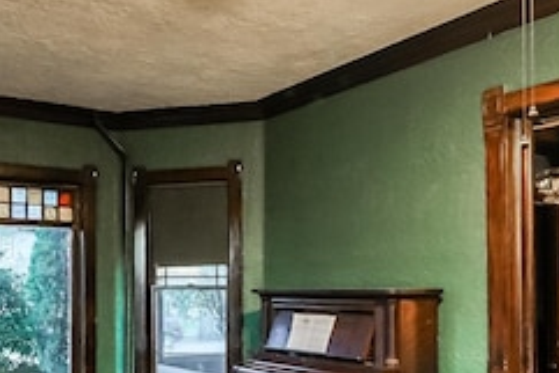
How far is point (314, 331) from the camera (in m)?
4.529
